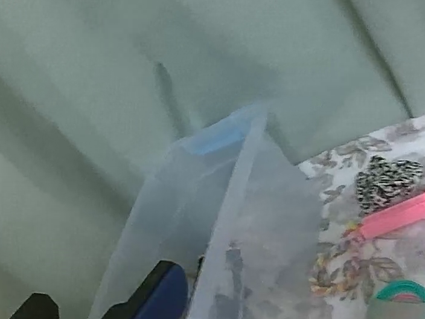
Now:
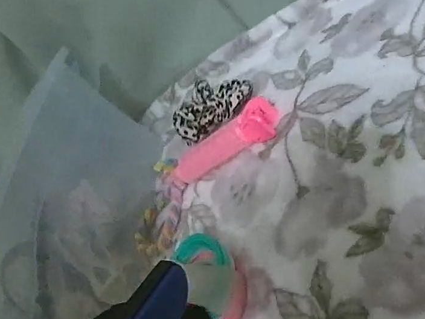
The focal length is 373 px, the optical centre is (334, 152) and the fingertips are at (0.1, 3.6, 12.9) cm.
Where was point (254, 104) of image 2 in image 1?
out of view
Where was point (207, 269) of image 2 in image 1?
[415, 306]
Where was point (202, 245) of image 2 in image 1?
[406, 288]
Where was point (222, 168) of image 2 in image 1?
[402, 231]
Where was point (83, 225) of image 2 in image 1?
[264, 267]
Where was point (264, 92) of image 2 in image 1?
out of view
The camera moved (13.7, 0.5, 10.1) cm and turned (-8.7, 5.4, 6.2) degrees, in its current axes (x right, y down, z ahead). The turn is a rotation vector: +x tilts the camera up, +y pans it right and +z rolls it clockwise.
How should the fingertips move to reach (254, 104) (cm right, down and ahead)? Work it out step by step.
Same point in image 1: out of view, so can't triangulate
Estimated depth ≈ 29.1 cm
Right of the camera ≈ -6.4 cm
Down from the camera ≈ -3.8 cm
From the fingertips = (right, down, depth) - fingertips = (-6.4, -3.8, 29.1) - (0.1, 3.6, 12.9) = (-6.5, -7.4, 16.2) cm
If I closed now, would that point be between the fingertips? no
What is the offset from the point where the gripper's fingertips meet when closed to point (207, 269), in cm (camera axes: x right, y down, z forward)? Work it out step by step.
Same point in image 1: (415, 306)
Lens distortion: too large to triangulate
Estimated depth ≈ 22.2 cm
Right of the camera ≈ -8.2 cm
Down from the camera ≈ 7.6 cm
From the fingertips = (right, down, depth) - fingertips = (-8.2, 7.6, 22.2) - (0.1, 3.6, 12.9) = (-8.3, 4.0, 9.3) cm
If I closed now, would that point be between the fingertips? no
